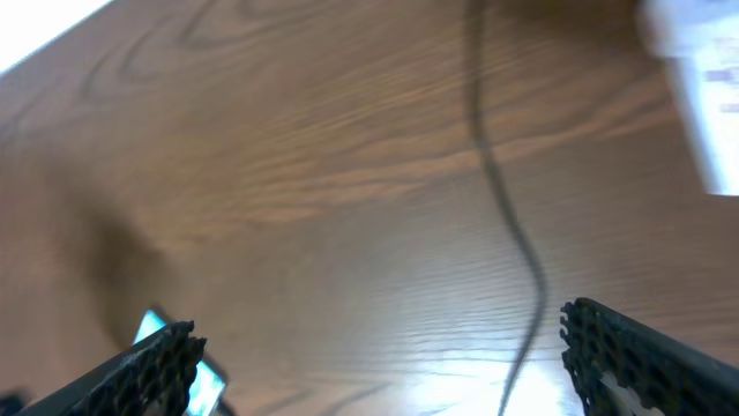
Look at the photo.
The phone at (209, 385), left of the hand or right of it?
Left.
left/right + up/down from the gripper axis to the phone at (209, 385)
7.3 in left, 11.8 in down.
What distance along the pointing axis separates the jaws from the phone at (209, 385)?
9.3 in.
